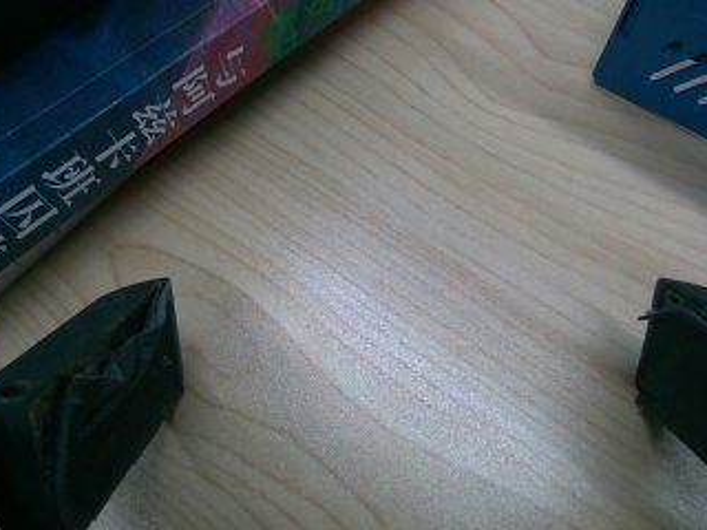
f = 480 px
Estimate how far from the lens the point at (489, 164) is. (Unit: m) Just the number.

0.12

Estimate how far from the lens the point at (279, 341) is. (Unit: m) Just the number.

0.10

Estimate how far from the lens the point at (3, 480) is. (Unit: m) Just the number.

0.05

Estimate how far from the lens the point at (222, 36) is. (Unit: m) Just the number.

0.10

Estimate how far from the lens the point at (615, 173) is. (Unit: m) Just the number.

0.12

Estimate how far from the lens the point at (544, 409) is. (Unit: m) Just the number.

0.09

